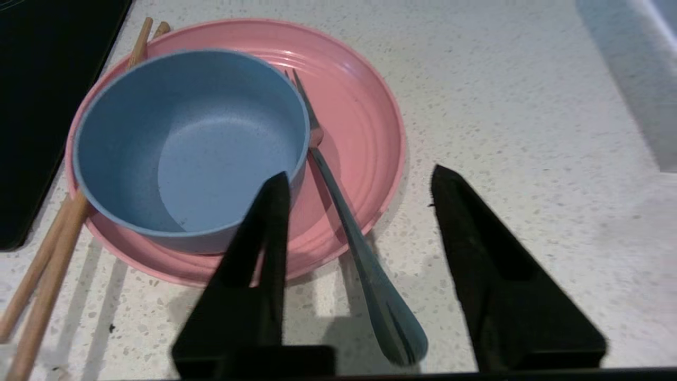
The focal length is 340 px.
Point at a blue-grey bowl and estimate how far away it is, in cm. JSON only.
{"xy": [193, 128], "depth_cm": 23.6}
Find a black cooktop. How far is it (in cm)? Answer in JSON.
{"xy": [57, 33], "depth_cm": 27.8}
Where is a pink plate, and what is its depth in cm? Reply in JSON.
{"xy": [346, 88], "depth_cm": 26.0}
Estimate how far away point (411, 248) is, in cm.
23.2
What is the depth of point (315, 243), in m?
0.212
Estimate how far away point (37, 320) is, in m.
0.162
